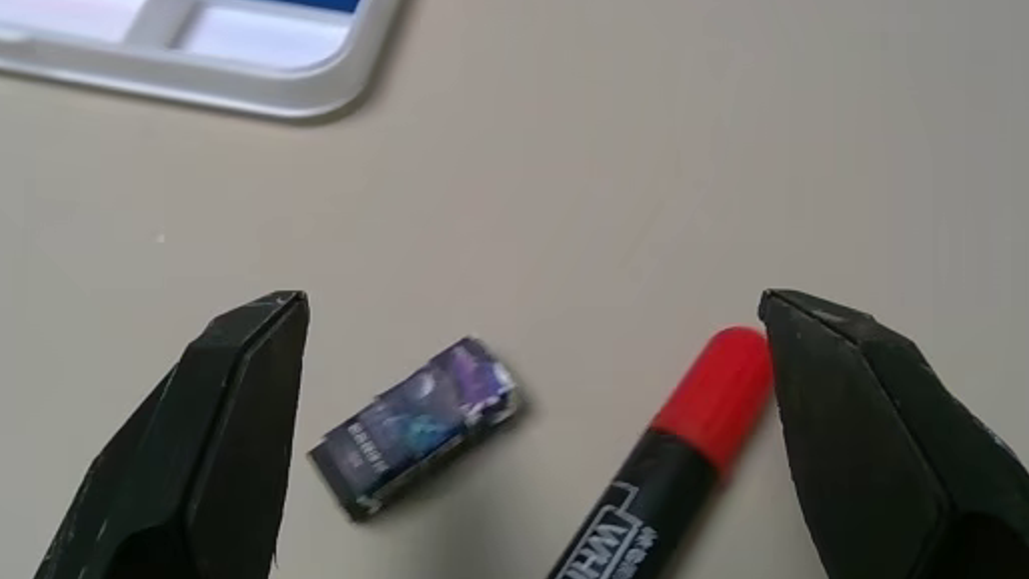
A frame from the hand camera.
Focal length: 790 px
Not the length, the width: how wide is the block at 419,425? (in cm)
1.7cm

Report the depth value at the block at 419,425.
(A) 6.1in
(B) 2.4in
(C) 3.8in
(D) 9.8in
A

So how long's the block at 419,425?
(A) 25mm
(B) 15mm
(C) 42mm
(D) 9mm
C

